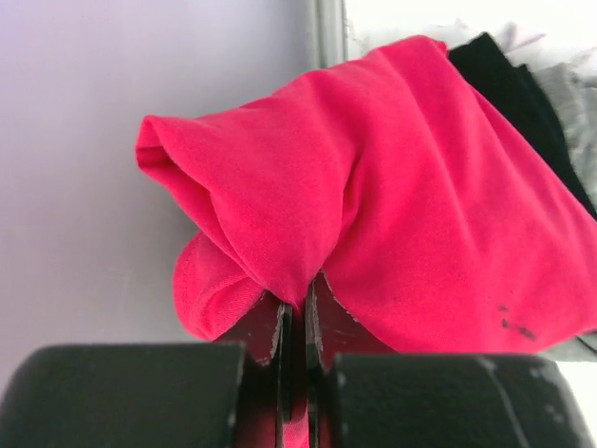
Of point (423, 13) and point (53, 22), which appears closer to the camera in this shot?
point (53, 22)

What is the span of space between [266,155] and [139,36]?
137mm

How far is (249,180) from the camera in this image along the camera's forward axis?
11.9 cm

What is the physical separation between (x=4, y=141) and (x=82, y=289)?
0.074 m

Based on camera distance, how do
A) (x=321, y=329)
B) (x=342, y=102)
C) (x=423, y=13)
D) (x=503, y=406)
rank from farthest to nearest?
(x=423, y=13) → (x=342, y=102) → (x=321, y=329) → (x=503, y=406)

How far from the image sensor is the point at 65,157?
6.85 inches

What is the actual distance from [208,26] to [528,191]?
22.4 cm

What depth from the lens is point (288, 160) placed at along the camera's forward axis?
12.8cm

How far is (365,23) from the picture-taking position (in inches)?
12.89

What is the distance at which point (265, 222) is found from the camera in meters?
0.114

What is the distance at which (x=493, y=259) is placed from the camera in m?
0.158

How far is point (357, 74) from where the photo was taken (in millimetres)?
168

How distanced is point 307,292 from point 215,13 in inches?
9.17

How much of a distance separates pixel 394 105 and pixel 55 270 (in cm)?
17.0

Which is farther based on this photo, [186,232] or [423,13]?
[423,13]

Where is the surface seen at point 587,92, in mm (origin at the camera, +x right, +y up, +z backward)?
(194, 88, -243)

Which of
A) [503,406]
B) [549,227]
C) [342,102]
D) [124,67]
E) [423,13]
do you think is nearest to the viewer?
[503,406]

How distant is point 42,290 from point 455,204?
0.185 metres

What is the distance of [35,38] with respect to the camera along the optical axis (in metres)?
0.160

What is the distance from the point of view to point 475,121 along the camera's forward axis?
18.3 cm

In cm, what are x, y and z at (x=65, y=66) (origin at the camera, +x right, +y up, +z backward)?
(-10.7, 7.2, -17.2)

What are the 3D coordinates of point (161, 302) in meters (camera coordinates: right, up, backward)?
(-0.084, -0.048, -0.229)

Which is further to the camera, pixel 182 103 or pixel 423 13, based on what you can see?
pixel 423 13
